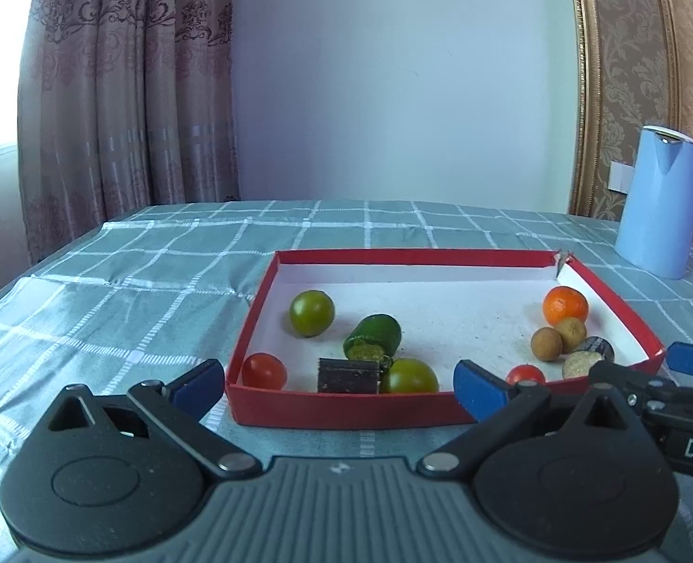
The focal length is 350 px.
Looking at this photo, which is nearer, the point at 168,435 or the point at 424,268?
the point at 168,435

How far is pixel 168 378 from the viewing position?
213 millimetres

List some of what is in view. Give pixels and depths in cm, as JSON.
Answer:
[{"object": "red-rimmed tray", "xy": [340, 409], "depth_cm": 17.2}, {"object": "green fruit", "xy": [311, 313], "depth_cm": 25.2}, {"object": "dark block", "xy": [348, 382], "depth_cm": 17.7}, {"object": "red tomato", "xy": [264, 371], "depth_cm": 19.6}]

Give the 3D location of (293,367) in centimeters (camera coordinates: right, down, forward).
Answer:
(-3.6, 5.9, 23.2)

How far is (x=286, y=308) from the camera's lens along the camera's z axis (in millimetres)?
299

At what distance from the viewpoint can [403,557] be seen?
0.039 metres

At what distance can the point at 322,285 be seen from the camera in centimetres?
33.7

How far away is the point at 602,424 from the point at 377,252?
0.278 meters

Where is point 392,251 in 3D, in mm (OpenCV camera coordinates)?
(45, -30, 337)

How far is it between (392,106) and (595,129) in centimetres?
66.0

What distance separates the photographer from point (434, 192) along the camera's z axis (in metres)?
1.118

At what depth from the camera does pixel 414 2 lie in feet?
2.793

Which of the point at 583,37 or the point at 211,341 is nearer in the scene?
the point at 211,341

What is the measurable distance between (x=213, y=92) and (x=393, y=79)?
0.662 meters

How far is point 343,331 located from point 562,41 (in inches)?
45.66

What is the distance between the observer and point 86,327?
0.256 metres

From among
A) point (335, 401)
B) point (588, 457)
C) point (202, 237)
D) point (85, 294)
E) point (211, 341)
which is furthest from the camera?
point (202, 237)

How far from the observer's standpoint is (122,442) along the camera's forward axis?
58 millimetres
